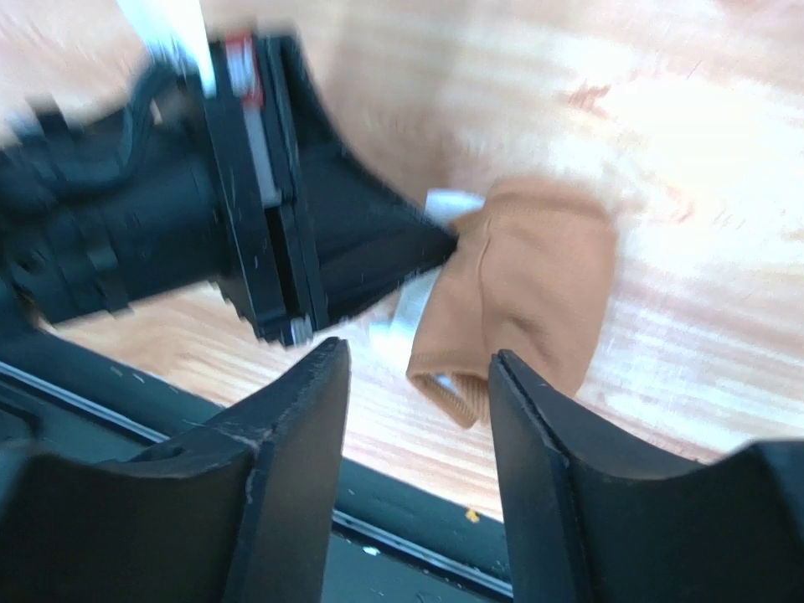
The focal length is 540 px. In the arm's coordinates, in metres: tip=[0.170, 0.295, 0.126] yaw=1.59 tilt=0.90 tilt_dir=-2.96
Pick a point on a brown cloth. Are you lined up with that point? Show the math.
Brown cloth: at (517, 298)
Going straight down, the gripper lands at: (454, 342)
Offset right in the image ≈ 0.024 m
Offset up in the image ≈ 0.018 m
Image right, in the arm's axes = (cos(yaw), sin(yaw)) = (cos(1.59), sin(1.59)) = (-0.019, 1.000)
Image up, in the arm's axes = (-sin(yaw), cos(yaw)) = (-1.000, -0.019)
Move = offset right × image right + offset up × image up = 0.024 × (-0.019, 1.000) + 0.018 × (-1.000, -0.019) = (-0.018, 0.024) m
Target = tip + move = (0.170, 0.295) + (-0.018, 0.024) = (0.152, 0.319) m
Length of the move = √((-0.018)² + 0.024²) = 0.030 m
Lined up (within 0.02 m)? 0.030 ≥ 0.02, so no
